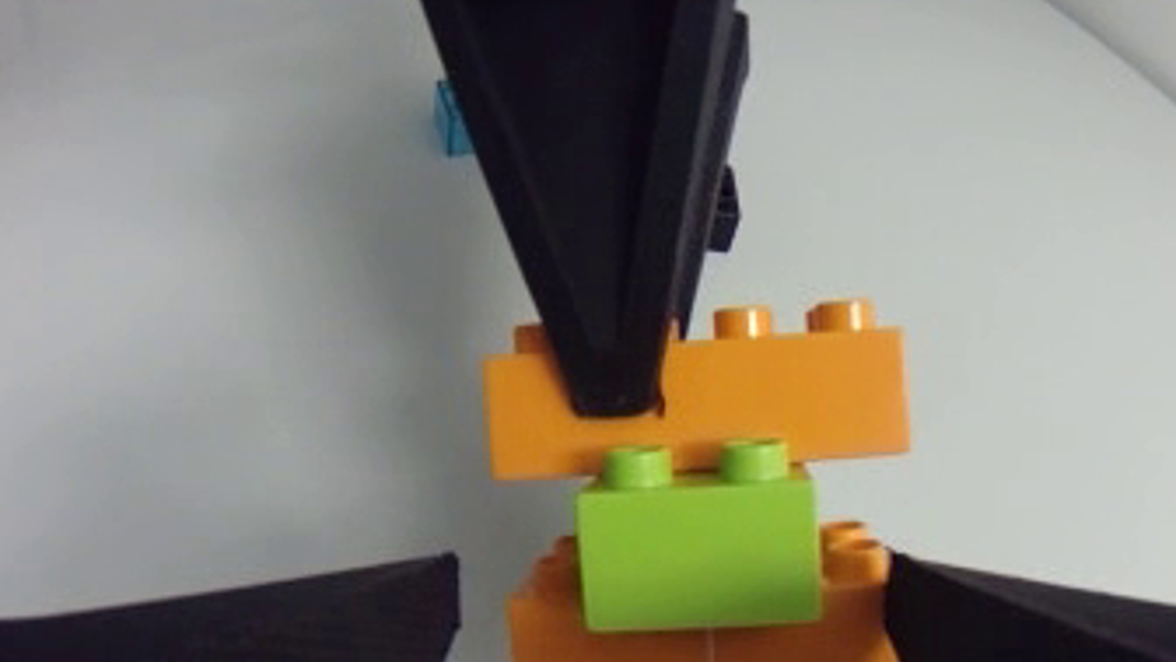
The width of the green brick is 2.1 centimetres.
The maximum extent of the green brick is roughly 3.3 centimetres.
